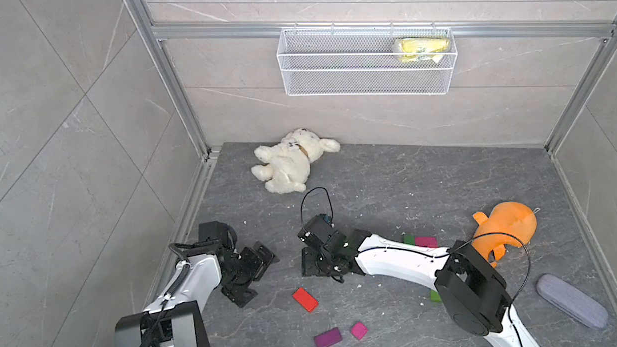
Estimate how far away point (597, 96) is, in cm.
105.8
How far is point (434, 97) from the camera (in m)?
1.115
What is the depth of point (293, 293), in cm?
90.6
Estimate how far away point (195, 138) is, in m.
1.222
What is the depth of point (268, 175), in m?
1.106
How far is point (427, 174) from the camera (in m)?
1.168
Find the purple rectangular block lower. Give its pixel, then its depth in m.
(327, 338), 0.843 m
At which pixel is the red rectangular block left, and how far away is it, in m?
(309, 303), 0.896 m
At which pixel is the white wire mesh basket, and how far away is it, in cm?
(349, 55), 87.7 cm
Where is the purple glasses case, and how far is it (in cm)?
(562, 294), 87.6 cm
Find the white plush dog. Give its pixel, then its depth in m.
(284, 167), 1.046 m
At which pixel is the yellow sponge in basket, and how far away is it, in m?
(415, 49), 0.864 m
